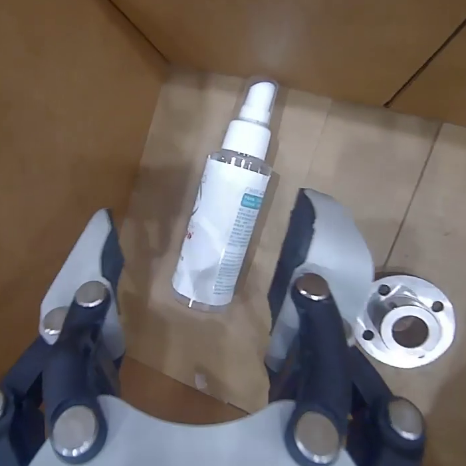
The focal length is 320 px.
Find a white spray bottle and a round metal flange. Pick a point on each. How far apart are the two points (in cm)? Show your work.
White spray bottle: pixel (234, 179), depth ~ 17.6 cm
Round metal flange: pixel (405, 326), depth ~ 18.1 cm
Offset across the image ~ 13.3 cm
Depth offset = 18.1 - 17.6 = 0.5 cm
Straight-line distance = sqrt(offset across the image**2 + depth offset**2) = sqrt(13.3**2 + 0.5**2) = 13.3 cm
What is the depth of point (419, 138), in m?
0.18
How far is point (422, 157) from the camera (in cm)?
18.1
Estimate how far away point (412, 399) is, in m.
0.19
